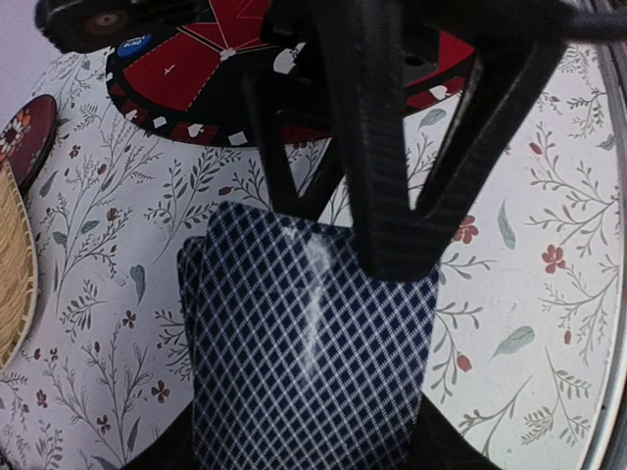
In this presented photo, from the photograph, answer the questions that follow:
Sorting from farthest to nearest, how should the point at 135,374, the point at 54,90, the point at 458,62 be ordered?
the point at 54,90 → the point at 458,62 → the point at 135,374

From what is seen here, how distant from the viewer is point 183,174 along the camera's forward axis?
232mm

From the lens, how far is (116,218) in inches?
9.13

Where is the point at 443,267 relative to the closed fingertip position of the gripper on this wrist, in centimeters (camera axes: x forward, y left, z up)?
(8.7, -7.5, 3.1)

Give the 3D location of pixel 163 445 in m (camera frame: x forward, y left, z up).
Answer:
(0.058, 0.032, -0.047)

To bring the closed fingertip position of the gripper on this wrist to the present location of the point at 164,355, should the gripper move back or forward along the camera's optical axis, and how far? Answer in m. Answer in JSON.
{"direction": "forward", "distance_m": 0.096}

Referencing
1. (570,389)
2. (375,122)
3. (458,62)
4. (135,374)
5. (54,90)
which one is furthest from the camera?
(54,90)

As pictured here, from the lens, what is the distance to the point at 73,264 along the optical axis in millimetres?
226

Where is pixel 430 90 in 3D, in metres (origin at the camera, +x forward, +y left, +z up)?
(0.219, -0.087, 0.102)

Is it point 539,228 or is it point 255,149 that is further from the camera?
point 255,149

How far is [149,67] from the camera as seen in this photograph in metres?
0.29

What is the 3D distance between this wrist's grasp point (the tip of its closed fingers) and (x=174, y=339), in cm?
13.3

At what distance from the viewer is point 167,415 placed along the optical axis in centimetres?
17.6

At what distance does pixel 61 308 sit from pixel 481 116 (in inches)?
11.76

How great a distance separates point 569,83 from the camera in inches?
8.10

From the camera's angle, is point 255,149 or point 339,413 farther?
point 255,149

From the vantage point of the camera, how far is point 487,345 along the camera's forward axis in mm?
161

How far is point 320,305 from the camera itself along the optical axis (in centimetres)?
7.1

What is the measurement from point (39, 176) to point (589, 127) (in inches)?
20.32

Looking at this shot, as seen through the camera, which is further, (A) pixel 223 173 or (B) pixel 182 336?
(A) pixel 223 173

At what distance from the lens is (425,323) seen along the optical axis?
0.07 metres

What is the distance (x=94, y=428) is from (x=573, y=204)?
37.1 centimetres

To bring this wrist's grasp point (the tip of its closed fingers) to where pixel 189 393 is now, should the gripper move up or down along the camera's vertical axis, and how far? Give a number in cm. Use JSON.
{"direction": "down", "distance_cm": 4.8}

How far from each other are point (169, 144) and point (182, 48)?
12.4 cm

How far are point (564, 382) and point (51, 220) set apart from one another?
1.370 ft

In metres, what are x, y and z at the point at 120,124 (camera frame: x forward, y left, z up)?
(0.269, 0.180, 0.100)
